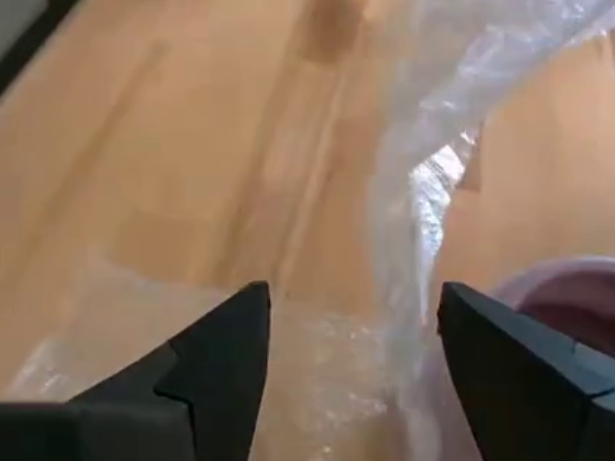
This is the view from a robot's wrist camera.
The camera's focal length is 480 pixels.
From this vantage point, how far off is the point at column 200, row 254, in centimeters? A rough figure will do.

20 centimeters

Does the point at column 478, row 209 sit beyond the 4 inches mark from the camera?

yes

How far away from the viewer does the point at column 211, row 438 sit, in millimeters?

65 millimeters

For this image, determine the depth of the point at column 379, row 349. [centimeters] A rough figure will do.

19 centimeters

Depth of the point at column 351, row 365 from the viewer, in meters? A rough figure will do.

0.18 meters

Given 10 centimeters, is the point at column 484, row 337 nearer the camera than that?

yes

